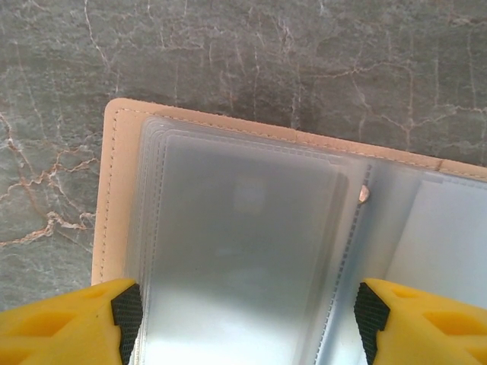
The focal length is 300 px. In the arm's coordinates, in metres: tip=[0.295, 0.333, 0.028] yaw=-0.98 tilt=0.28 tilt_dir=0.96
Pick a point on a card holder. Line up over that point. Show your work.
Card holder: pixel (251, 229)
Spot straight below the gripper: (247, 291)
Error right in the image ≈ 0.001 m
Error up in the image ≈ 0.021 m
Image right, in the arm's axes = (cos(yaw), sin(yaw)) = (cos(-0.98), sin(-0.98)) = (0.557, -0.830)
Image up, in the arm's axes = (-sin(yaw), cos(yaw)) = (0.830, 0.557)
Move = error right * image right + error up * image up = 0.001 * (0.557, -0.830) + 0.021 * (0.830, 0.557) = (0.018, 0.011) m
Target = tip + move = (0.295, 0.333) + (0.018, 0.011) = (0.313, 0.344) m
Length of the move = sqrt(0.018^2 + 0.011^2) = 0.021 m
Lined up to begin with (within 0.02 m)? 0.021 >= 0.02, so no
